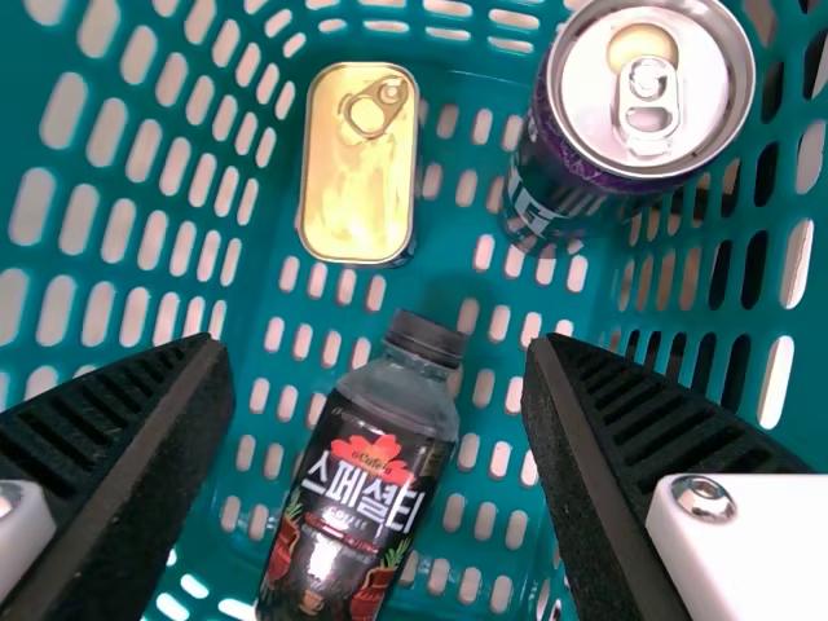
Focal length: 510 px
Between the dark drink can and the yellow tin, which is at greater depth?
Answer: the yellow tin
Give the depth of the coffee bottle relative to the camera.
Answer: approx. 22.1 centimetres
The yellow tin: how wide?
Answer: approx. 5.5 centimetres
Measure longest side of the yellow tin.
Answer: approx. 10.1 centimetres
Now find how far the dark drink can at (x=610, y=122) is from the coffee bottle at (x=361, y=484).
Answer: approx. 17.2 centimetres
